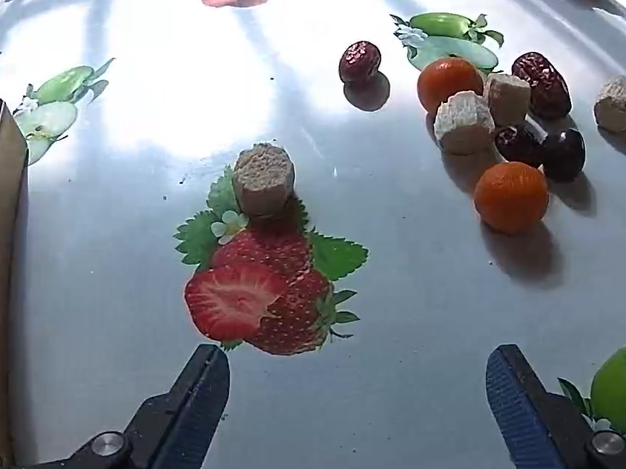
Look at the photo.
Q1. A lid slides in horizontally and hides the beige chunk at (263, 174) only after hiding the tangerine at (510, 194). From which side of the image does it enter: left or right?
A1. Right

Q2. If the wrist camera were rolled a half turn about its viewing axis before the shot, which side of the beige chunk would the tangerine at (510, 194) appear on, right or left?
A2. Left

